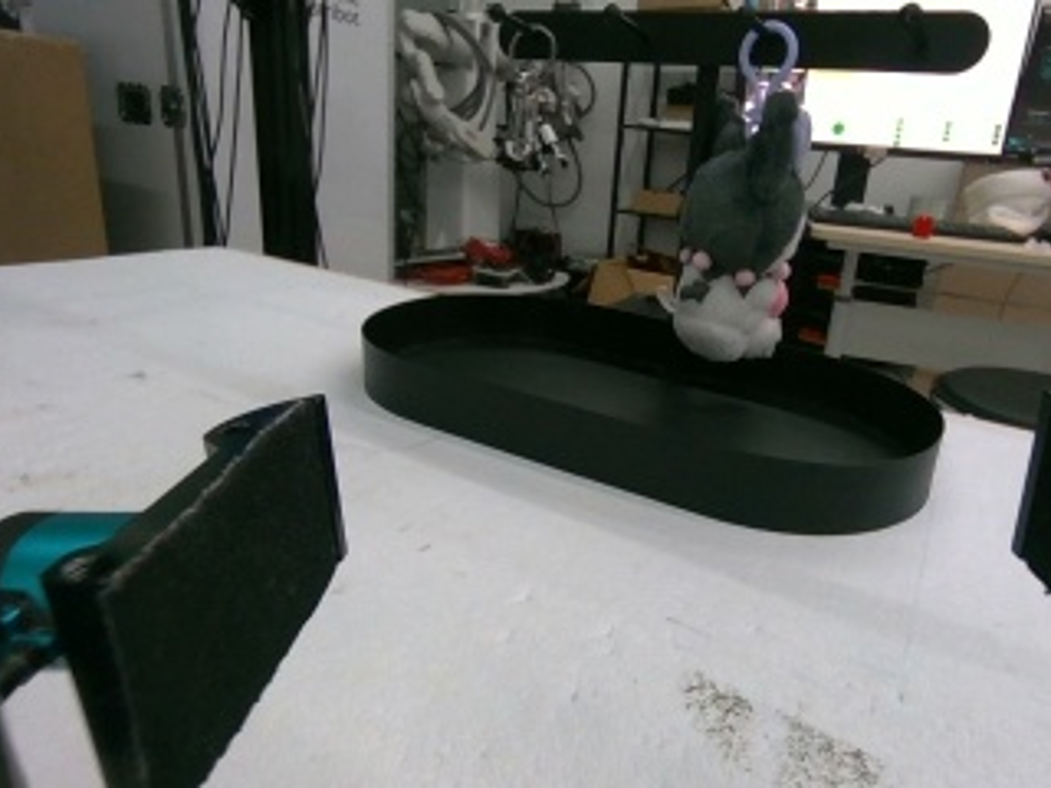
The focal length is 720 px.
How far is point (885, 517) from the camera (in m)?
0.27
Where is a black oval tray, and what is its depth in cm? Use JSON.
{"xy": [786, 474], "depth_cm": 25.6}
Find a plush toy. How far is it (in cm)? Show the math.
Pixel: (743, 201)
Opposite edges: (685, 213), (801, 235)
Apparent size = sqrt((801 - 685)^2 + (235 - 213)^2) = 118 px
Physical size ≈ 5.7 cm
Distance from the camera = focal length * physical size / apparent size = 720 * 5.7 / 118 = 34.8 cm
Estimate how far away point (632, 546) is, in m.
0.25
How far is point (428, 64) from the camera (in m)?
2.81
